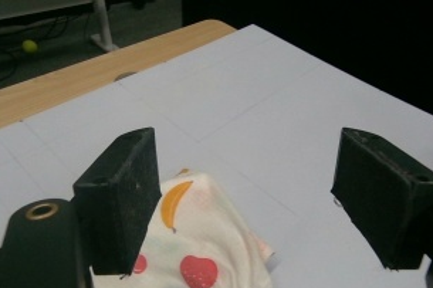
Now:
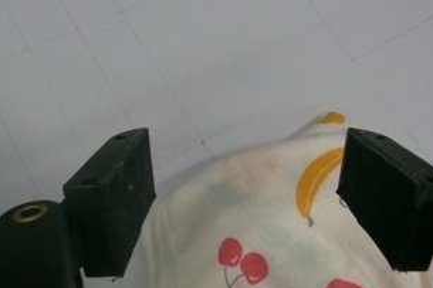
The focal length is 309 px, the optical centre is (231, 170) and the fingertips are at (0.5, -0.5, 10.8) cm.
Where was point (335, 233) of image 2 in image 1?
[191, 233]
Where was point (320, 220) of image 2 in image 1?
[180, 228]
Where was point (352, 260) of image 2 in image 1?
[203, 245]
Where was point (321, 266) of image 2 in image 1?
[182, 252]
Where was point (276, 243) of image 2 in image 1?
[150, 245]
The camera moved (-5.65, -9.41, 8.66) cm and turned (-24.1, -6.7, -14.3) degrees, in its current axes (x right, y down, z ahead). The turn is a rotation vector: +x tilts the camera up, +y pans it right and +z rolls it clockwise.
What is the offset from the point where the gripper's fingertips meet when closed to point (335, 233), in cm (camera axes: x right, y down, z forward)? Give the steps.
Match in image 1: (191, 233)
Lens distortion: small
Corrected for the turn = (191, 233) rotated by (24.1, 6.7, 14.3) degrees = (229, 95)
Shift in y = 95 - 233 = -138 px
Pixels from centre = 95 - 170 = -75 px
Depth = (focal length * move down - pixels from centre * move ahead) / shift = (309 * (-9.41) - (-75) * 8.66) / (-138) = (-2907.69 - (-649.5)) / (-138) = -2258.19 / (-138) = 16.4 cm
Right of the camera = (x - centre x) * depth / focal length = (335 - 231) * 16.4 / 309 = 5.5 cm
Down from the camera = (y - centre y) * depth / focal length = (233 - 170) * 16.4 / 309 = 3.3 cm
Offset = (right, down, depth) - fingertips = (5.5, 3.3, 16.4) - (0.5, -0.5, 10.8) = (5.0, 3.8, 5.6) cm
Between the fingers? no
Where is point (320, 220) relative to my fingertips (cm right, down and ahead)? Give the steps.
Match in image 1: (180, 228)
Lens distortion: small
Corrected for the turn = (180, 228) rotated by (24.1, 6.7, 14.3) degrees = (220, 87)
Shift in y = 87 - 220 = -133 px
Pixels from centre = 87 - 170 = -83 px
Depth = (focal length * move down - pixels from centre * move ahead) / shift = (309 * (-9.41) - (-83) * 8.66) / (-133) = (-2907.69 - (-718.78)) / (-133) = -2188.91 / (-133) = 16.5 cm
Right of the camera = (x - centre x) * depth / focal length = (320 - 231) * 16.5 / 309 = 4.8 cm
Down from the camera = (y - centre y) * depth / focal length = (220 - 170) * 16.5 / 309 = 2.7 cm
Offset = (right, down, depth) - fingertips = (4.8, 2.7, 16.5) - (0.5, -0.5, 10.8) = (4.3, 3.2, 5.7) cm
Between the fingers? no
